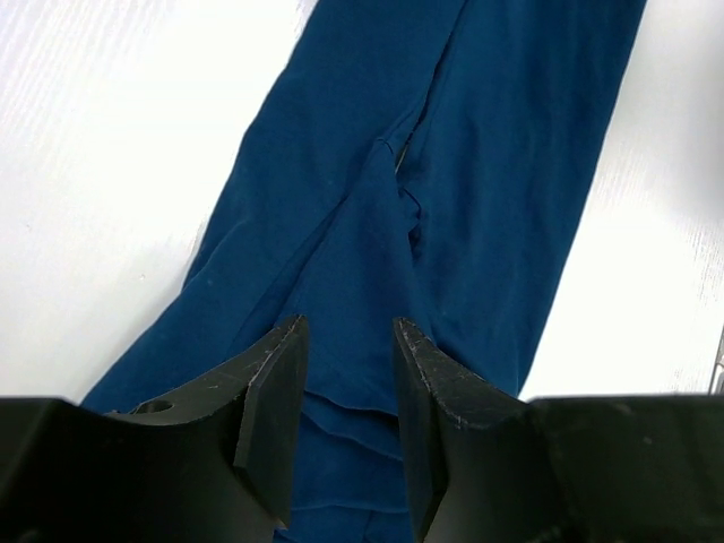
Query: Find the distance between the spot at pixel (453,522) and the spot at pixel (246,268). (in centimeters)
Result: About 17.5 centimeters apart.
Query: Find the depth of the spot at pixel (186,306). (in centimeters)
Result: It's roughly 20.5 centimeters from the lens.
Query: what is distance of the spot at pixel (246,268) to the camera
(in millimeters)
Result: Estimated at 219 millimeters.
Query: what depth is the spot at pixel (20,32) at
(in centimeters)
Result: It's about 21.7 centimeters away.
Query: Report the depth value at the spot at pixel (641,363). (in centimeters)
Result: Close to 28.7 centimeters.
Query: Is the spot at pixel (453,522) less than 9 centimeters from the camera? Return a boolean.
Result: True
